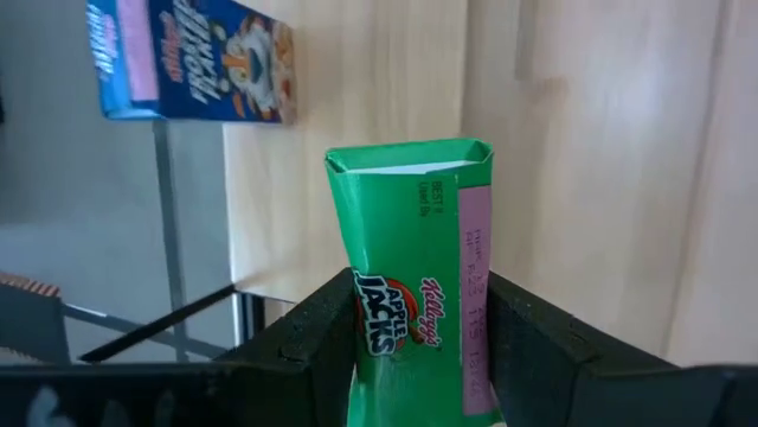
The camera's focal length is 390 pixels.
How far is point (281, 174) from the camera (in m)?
0.31
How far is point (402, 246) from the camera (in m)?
0.08
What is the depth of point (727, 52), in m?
0.23
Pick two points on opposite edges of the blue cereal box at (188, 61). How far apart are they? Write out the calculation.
Real span ≈ 12.7 cm
Edge pixels: (95, 61), (293, 61)
Span in pixels = 293 − 95 = 198 px
